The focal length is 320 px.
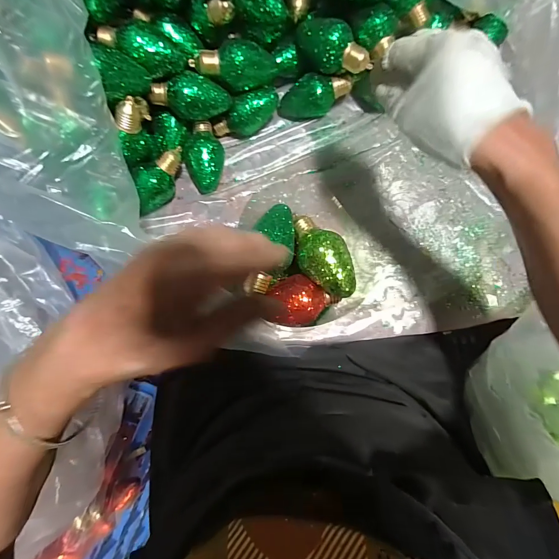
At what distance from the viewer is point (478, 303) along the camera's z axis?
15.73 inches

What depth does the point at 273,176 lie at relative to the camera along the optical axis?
43.5cm

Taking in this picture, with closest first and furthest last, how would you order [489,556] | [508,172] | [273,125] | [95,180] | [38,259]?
1. [489,556]
2. [508,172]
3. [95,180]
4. [38,259]
5. [273,125]

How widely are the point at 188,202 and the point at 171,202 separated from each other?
0.076ft

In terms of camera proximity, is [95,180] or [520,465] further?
[95,180]

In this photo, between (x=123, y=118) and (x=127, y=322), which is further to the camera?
(x=123, y=118)

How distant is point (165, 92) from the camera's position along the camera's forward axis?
1.248 feet

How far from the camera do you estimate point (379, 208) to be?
43.2cm

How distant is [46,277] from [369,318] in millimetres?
401

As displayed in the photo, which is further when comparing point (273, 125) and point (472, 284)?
point (273, 125)

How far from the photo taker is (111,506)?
1.878 feet

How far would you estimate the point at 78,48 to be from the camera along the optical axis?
27.7 cm

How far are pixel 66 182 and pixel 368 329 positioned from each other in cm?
37.4

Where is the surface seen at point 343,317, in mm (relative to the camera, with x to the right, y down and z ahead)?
(82, 50, 407)

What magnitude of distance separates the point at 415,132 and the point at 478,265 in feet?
0.830

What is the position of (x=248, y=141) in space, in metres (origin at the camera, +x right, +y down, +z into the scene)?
(-0.044, -0.195, 0.453)

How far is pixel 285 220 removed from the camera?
31.8 cm

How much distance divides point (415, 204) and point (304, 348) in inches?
9.63

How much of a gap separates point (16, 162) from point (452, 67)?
35.8cm

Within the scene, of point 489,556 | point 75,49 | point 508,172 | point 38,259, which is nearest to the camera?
point 489,556

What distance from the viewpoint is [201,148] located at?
40.0 cm

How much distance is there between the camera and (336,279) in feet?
0.999

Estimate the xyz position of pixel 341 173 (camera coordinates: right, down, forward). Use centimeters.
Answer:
(8.5, -14.5, 44.1)
